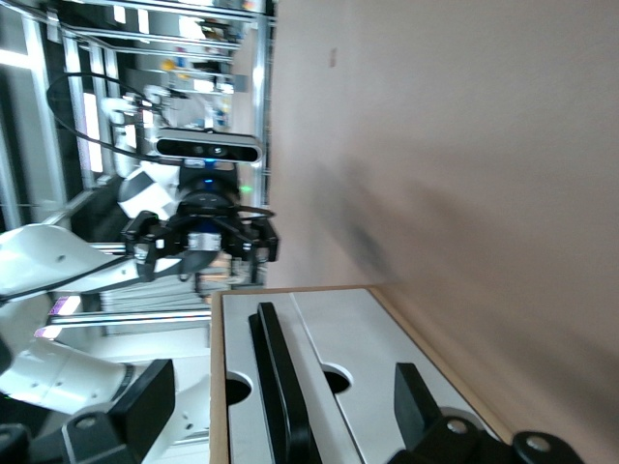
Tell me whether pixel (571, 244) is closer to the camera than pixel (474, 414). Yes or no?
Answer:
yes
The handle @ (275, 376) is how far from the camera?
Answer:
26.0 cm
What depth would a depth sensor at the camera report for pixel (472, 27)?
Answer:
29.3 cm
